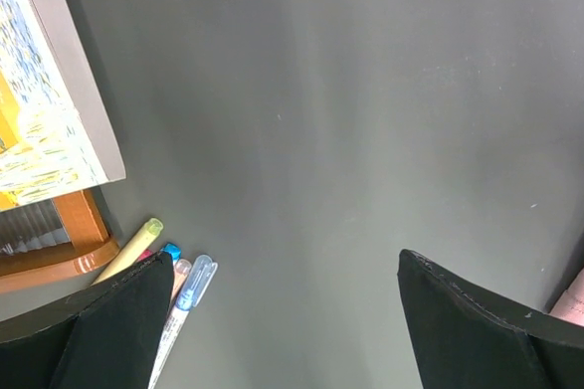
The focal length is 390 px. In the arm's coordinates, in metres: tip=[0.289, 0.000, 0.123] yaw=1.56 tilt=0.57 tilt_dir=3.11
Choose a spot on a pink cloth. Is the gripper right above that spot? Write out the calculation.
Pink cloth: at (576, 304)
Where the gripper would land: (284, 190)
Offset right in the picture ≈ 0.205 m
Offset up in the picture ≈ -0.082 m
Picture right, in the arm's axes = (cos(yaw), sin(yaw)) = (cos(1.56), sin(1.56)) = (0.011, 1.000)
Picture up, in the arm's axes = (-sin(yaw), cos(yaw)) = (-1.000, 0.011)
Move = offset right × picture right + offset up × picture up = 0.205 × (0.011, 1.000) + (-0.082) × (-1.000, 0.011) = (0.084, 0.204) m
New position = tip + move = (0.289, 0.000) + (0.084, 0.204) = (0.373, 0.204) m
Distance to move = √(0.084² + 0.204²) = 0.221 m
Lined up (within 0.02 m)? 0.221 ≥ 0.02, so no
